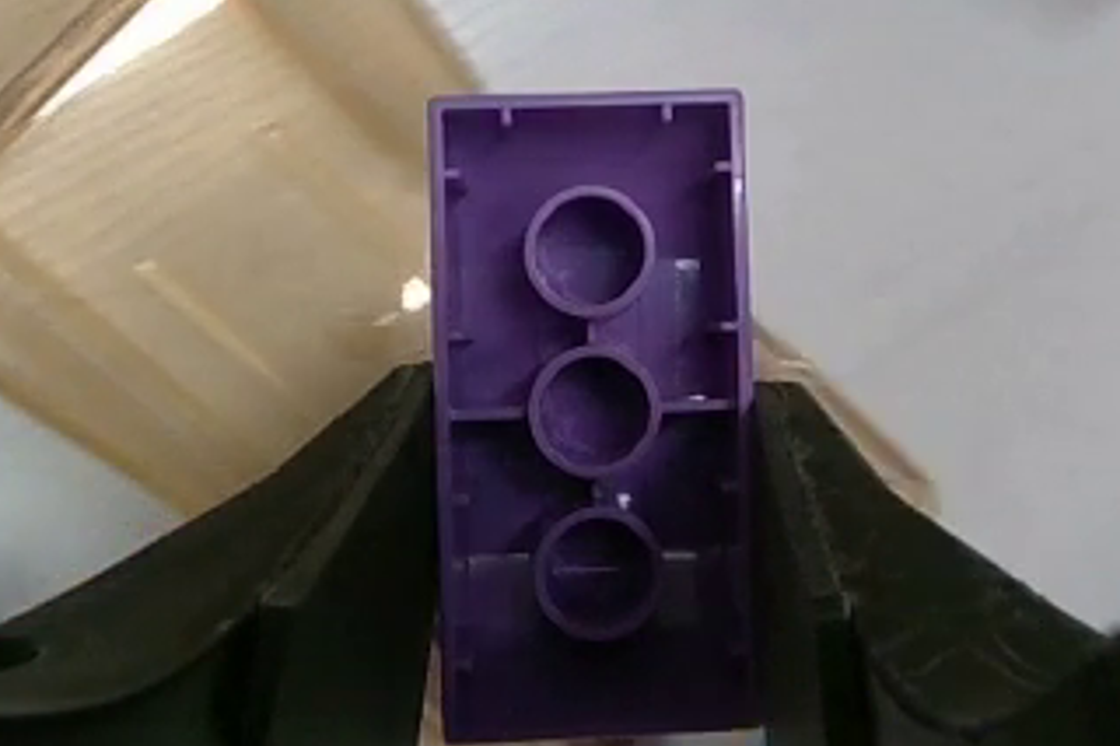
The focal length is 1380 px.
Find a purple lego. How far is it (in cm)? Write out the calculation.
Location: (593, 320)
Opposite edges: (586, 95), (602, 732)
Apparent span = √((602 − 586)² + (732 − 95)²) = 637 px
Actual span ≈ 6.4 cm
Depth = focal length × actual span ÷ apparent span = 1380 × 6.4 ÷ 637 = 13.9 cm
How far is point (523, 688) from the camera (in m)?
0.137
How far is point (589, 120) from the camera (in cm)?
14.1
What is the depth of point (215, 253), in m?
0.250
